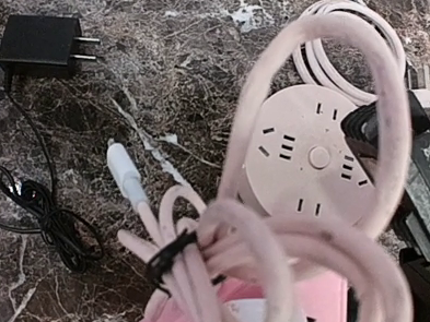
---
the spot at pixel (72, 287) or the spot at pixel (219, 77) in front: spot at pixel (72, 287)
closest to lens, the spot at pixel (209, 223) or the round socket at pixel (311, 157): spot at pixel (209, 223)
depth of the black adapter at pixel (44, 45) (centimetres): 21.0
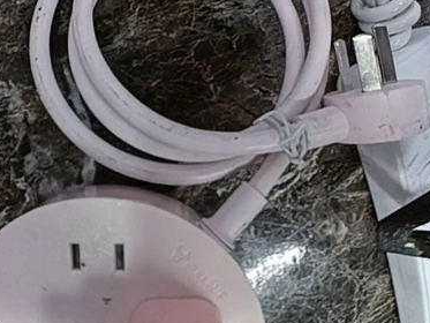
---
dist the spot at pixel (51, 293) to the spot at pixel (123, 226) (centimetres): 3.0
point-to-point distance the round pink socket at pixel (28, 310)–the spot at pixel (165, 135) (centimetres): 6.7
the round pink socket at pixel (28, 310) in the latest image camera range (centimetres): 10.2
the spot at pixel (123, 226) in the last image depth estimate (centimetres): 10.4
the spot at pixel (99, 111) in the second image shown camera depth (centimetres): 11.8
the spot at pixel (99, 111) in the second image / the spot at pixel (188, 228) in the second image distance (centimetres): 4.6
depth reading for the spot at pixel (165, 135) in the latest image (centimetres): 11.6
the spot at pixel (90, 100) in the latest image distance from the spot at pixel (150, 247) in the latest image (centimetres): 4.9
